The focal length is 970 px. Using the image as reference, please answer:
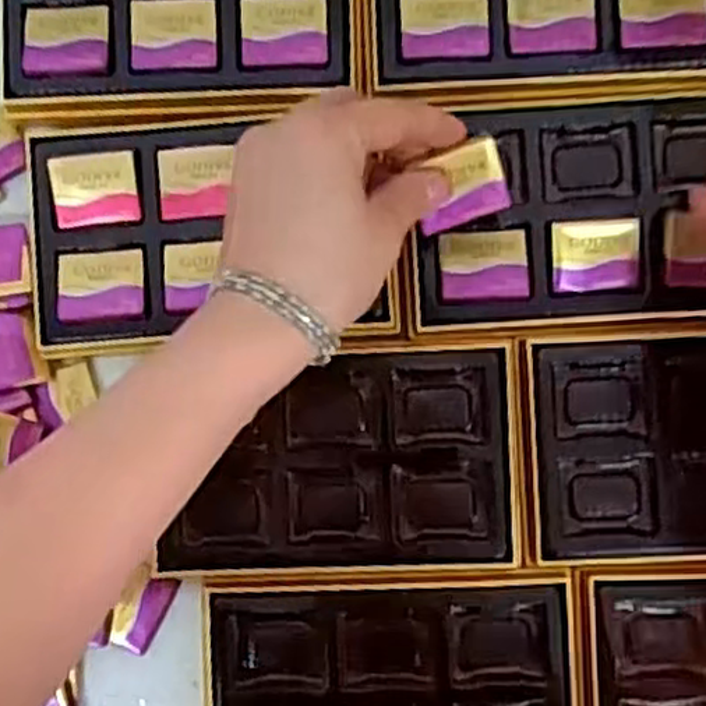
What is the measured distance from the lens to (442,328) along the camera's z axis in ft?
1.434

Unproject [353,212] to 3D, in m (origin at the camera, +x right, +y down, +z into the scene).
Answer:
(0.000, -0.050, 0.347)

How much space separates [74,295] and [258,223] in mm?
131

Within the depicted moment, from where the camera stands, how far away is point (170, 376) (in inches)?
12.38

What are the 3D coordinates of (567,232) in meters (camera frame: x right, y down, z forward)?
(0.094, -0.053, 0.433)

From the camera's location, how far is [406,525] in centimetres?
43.9

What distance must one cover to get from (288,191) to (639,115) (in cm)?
19.0

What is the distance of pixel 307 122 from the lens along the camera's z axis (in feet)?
1.132

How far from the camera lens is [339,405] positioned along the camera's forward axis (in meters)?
0.439

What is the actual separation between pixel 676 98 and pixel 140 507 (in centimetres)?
30.2

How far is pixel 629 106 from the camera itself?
44.6cm

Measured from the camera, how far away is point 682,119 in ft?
1.459

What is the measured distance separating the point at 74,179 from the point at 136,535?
0.640 ft

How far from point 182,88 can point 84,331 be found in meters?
0.120

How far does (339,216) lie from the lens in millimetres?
344

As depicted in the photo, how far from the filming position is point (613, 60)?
445mm

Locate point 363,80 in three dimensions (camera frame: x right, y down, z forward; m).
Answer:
(0.005, -0.123, 0.444)

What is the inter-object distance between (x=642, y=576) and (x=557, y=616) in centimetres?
4.1
